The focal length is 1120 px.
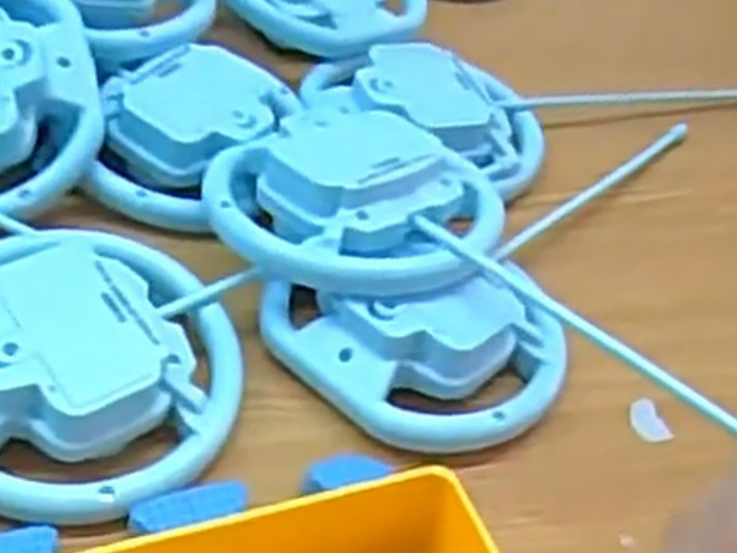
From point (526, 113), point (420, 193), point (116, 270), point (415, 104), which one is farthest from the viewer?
point (526, 113)

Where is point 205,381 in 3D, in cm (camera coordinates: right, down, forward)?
(-5.2, 3.3, 35.1)

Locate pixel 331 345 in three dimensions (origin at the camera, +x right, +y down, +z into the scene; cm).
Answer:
(-1.2, 2.3, 36.4)

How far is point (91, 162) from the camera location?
1.346 ft

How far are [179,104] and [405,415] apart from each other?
0.513 feet

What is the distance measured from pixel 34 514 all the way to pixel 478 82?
27.5 centimetres

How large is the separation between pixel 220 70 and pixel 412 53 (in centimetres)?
8.7

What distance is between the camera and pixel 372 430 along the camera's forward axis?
354 millimetres

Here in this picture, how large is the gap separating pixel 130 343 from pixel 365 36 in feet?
0.768

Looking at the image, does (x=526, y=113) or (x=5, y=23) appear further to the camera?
(x=526, y=113)

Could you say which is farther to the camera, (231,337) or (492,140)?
(492,140)

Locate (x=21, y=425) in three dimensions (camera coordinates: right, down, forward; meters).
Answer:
(-0.101, 0.043, 0.319)

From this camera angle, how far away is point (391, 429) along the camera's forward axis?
0.354 m

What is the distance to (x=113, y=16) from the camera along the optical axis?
46.0cm

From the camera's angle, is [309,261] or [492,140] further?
[492,140]

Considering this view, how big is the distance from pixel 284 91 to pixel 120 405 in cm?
19.9

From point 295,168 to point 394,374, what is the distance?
0.251ft

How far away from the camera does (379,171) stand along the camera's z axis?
380 millimetres

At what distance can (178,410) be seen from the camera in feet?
1.105

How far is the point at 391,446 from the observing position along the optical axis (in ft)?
1.170

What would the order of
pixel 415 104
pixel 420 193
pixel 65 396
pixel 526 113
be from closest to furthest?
pixel 65 396, pixel 420 193, pixel 415 104, pixel 526 113

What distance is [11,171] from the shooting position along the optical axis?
411mm

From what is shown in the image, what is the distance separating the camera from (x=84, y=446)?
31.9cm
